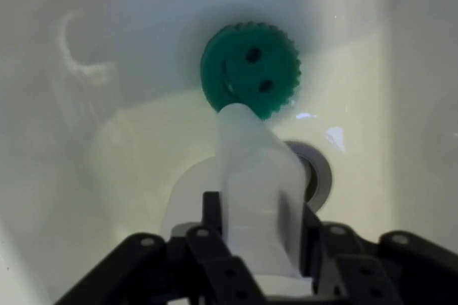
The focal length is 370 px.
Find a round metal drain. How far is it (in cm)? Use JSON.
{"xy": [311, 157], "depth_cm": 44.5}
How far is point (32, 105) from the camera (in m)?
0.340
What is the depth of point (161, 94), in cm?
40.8
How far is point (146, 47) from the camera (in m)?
0.387
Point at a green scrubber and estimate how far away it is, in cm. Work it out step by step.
Location: (249, 59)
Edges: (202, 60), (299, 77)
Span in pixels = √((299 - 202)² + (77 - 60)²) = 98 px
Physical span ≈ 9.8 cm
Depth = focal length × physical span / span in pixels = 370 × 9.8 / 98 = 37.0 cm
